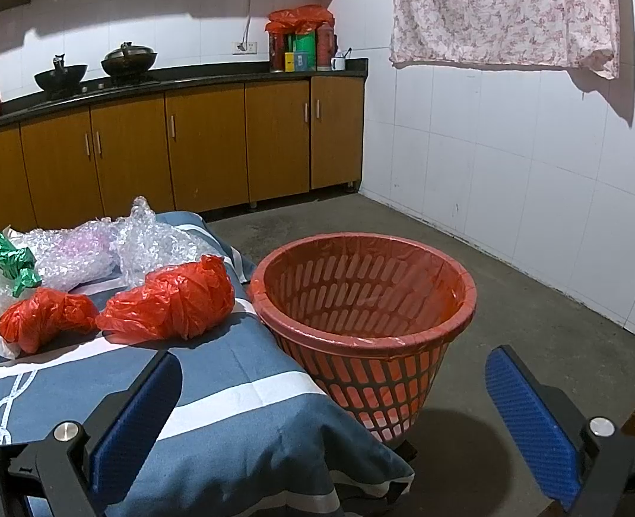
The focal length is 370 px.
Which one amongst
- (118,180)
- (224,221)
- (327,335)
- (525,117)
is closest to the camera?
(327,335)

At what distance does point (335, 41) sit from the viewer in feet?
6.79

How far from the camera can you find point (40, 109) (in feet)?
3.92

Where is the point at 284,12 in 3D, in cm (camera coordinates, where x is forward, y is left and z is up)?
(196.0, 23.1, 157.2)

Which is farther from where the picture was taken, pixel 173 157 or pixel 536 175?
pixel 173 157

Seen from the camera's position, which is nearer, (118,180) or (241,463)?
(241,463)

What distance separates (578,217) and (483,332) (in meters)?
0.58

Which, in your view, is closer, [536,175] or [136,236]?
[136,236]

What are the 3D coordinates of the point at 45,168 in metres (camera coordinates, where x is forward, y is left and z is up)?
(1.325, 1.275, 0.403)

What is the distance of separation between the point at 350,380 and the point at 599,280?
1219 millimetres

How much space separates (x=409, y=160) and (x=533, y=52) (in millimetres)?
907

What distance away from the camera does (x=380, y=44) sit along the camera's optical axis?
1.77 metres

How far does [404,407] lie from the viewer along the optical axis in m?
0.42

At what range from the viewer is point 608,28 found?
0.69 m

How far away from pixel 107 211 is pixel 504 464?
1.85 m

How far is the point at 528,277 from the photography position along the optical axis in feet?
4.45

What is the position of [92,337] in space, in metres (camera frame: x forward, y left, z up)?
(0.333, 0.241, -0.086)

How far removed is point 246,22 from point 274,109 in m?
0.80

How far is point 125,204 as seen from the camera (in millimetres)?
1615

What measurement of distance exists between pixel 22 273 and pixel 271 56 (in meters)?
2.19

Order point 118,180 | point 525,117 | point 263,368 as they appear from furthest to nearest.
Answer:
point 118,180, point 525,117, point 263,368

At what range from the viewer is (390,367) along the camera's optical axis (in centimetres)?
36.1

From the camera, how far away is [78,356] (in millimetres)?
305
